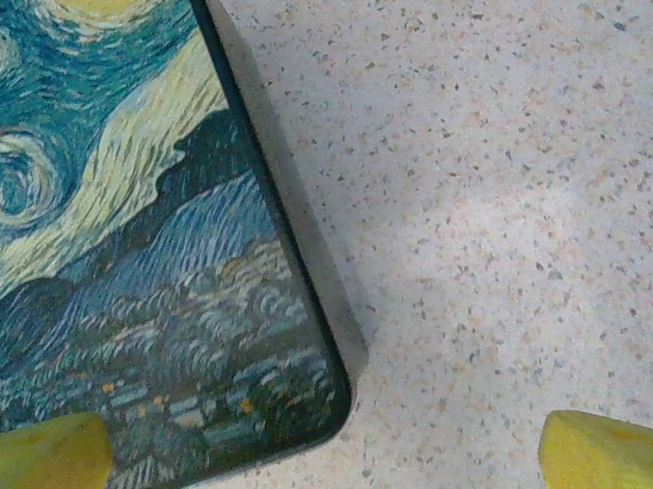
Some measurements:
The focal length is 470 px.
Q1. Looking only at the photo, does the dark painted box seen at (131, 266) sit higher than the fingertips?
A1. Yes.

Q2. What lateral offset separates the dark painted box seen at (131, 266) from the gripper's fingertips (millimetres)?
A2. 54 millimetres to the left, more or less.

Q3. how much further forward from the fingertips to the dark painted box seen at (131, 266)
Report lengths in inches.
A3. 2.0 inches more.

